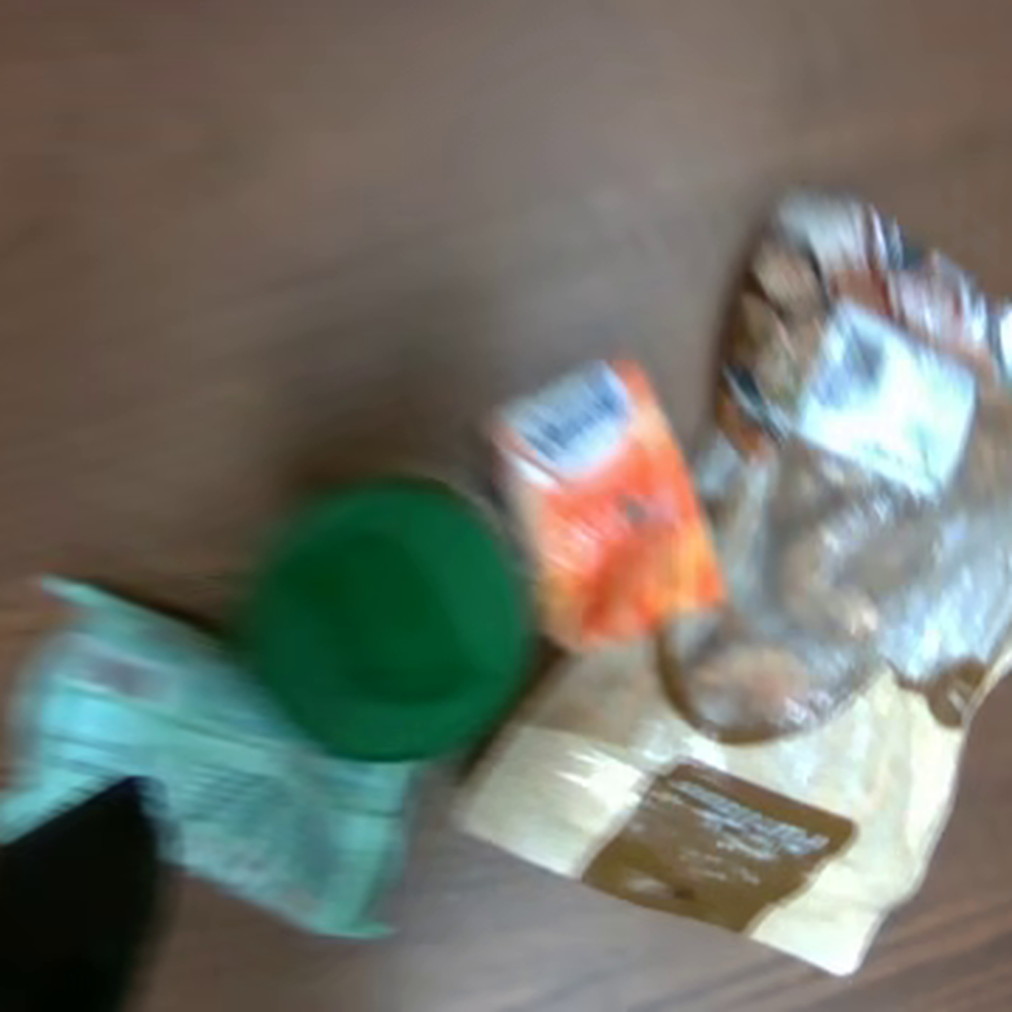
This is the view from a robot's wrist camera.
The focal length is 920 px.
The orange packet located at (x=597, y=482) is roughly 5 centimetres across.
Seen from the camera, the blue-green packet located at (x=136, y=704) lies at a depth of 26 centimetres.
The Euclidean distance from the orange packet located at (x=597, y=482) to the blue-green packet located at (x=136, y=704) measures 15 centimetres.
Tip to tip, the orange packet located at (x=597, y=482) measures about 8 centimetres.
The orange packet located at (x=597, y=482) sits 26 centimetres from the camera.
